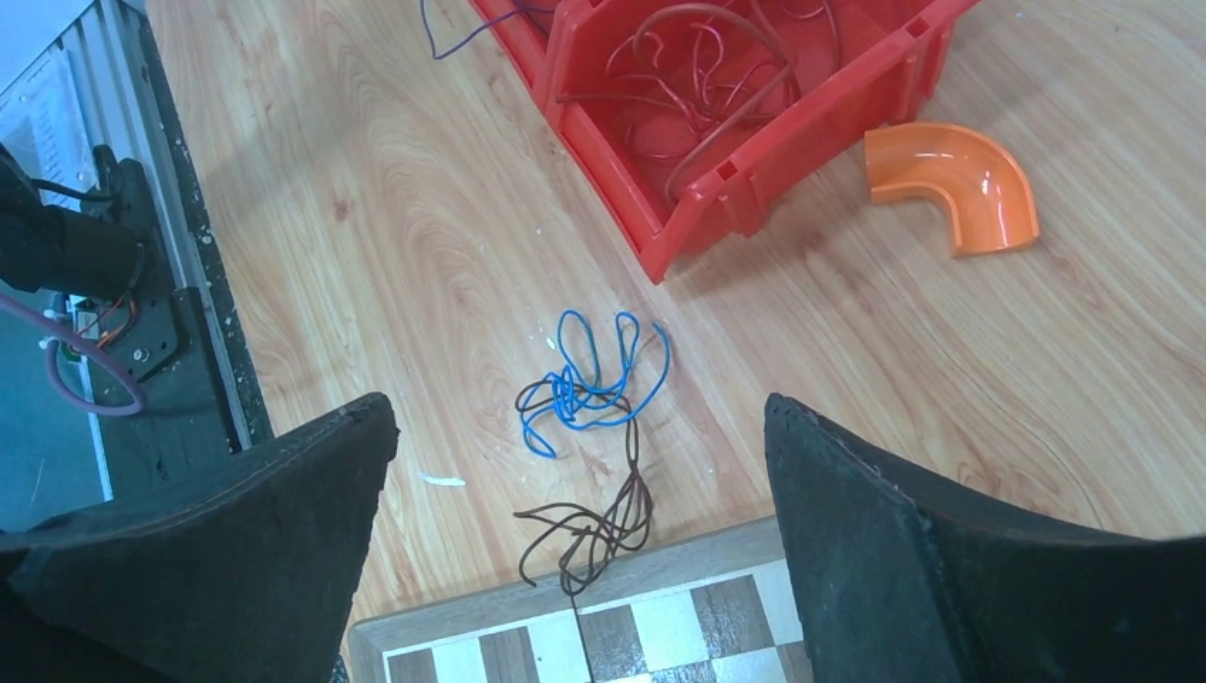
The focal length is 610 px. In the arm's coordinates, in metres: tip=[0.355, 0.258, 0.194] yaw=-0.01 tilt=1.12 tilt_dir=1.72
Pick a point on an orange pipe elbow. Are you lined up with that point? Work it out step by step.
Orange pipe elbow: pixel (936, 162)
Going straight down, the gripper lands at: (701, 444)
Gap right in the image ≈ 0.120 m
Gap up in the image ≈ 0.125 m
Image right, in the arm's axes = (cos(yaw), sin(yaw)) = (cos(-0.01), sin(-0.01)) = (1.000, -0.010)
Image up, in the arm's axes = (-sin(yaw), cos(yaw)) = (0.010, 1.000)
Move = gap right · image right + gap up · image up = 0.120 · (1.000, -0.010) + 0.125 · (0.010, 1.000) = (0.121, 0.124) m
New position = tip + move = (0.355, 0.258) + (0.121, 0.124) = (0.476, 0.382) m
Length of the move = √(0.121² + 0.124²) = 0.173 m
Lined up (within 0.02 m)? 0.173 ≥ 0.02, so no
